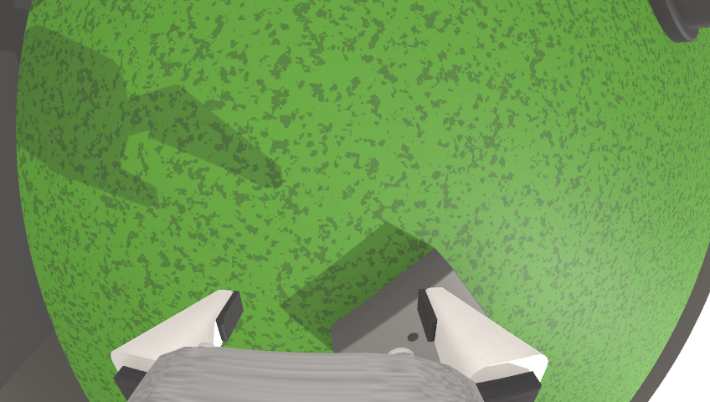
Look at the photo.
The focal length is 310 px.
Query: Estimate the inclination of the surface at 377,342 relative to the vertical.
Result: 90 deg
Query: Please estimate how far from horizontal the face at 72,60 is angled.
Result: 0 deg
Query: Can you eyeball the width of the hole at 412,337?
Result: 0.006 metres
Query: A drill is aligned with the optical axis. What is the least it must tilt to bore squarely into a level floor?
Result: 16 deg
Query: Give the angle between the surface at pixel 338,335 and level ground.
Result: 90 deg
